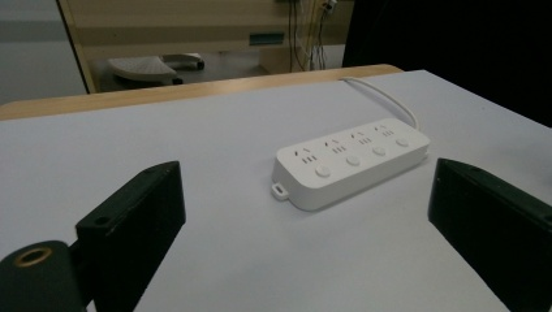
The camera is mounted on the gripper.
Q1. Is the surface at <419, 155> nearer the camera than the surface at <330, 35> is? Write 1 for yes and 0 for no.
A1. 1

Q2. Roughly how much farther back than the surface at <253, 82> is the surface at <89, 42>? In centimeters, please.
A2. 63.9 centimetres

Q3. Say the depth of the surface at <401, 199>. In centimeters, please.
A3. 30.7 centimetres

Q4. Is the power strip @ <352, 161> farther from the camera than the surface at <134, 251>, or is it the other way around?
A4. the power strip @ <352, 161>

Q5. Camera-to-surface at <212, 38> range? In centimeters, please.
A5. 140.0 centimetres

Q6. Estimate, in the real 3D scene, the distance from the surface at <419, 155> to the power strip @ <352, 161>. In centimeters, please.
A6. 11.0 centimetres

